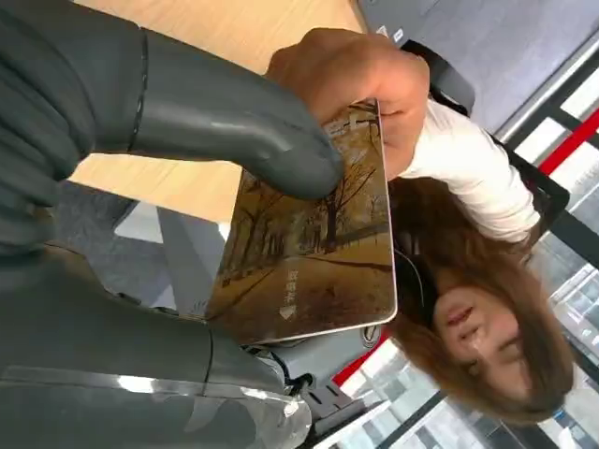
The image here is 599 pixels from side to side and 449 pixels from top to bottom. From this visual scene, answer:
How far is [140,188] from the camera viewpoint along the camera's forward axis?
499 mm

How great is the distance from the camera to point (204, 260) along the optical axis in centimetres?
129.2

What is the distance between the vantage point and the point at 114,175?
0.464 meters

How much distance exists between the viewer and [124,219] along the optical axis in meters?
1.456

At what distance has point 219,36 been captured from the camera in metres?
0.420

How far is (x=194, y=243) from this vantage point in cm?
132.4

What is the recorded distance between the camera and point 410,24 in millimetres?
540

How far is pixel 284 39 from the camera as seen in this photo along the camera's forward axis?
46.6 centimetres
